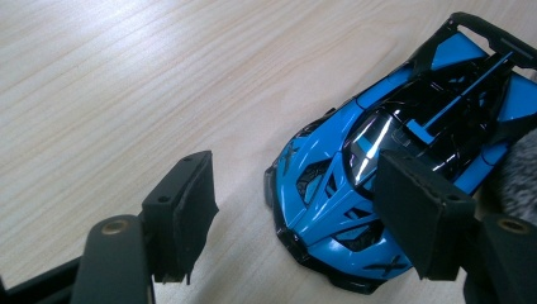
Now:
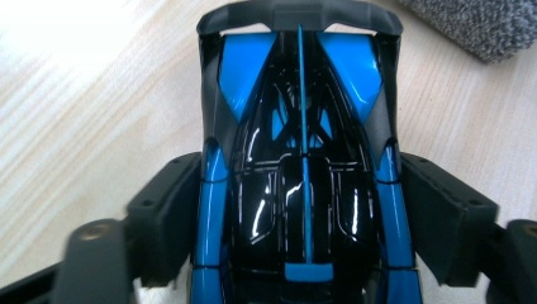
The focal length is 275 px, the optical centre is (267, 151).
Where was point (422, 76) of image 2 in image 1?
hidden
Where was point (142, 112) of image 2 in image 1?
[283, 86]
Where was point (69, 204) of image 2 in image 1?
[225, 136]
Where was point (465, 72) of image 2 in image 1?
hidden
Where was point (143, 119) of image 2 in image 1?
[284, 91]
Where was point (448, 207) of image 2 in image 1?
on the gripper
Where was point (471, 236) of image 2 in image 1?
on the gripper
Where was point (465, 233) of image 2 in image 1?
on the gripper
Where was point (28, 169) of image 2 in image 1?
[197, 106]
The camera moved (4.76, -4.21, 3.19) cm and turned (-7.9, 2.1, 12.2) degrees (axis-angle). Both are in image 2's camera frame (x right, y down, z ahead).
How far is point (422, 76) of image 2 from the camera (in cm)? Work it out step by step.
In image 1: hidden, so can't triangulate
Estimated depth ≈ 12.6 cm
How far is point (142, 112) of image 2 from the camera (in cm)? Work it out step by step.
In image 1: (283, 86)
Lens distortion: small
With the camera's turn undone = (283, 86) rotated by (7.9, -2.1, -12.2) degrees = (255, 44)
Shift in x = 255 - 142 = 113 px
Pixels from centre = 255 - 267 = -12 px
Depth = (focal length * move right - pixels from centre * move ahead) / shift = (275 * 4.76 - (-12) * 3.19) / 113 = (1309 - (-38.28)) / 113 = 1347.28 / 113 = 11.9 cm
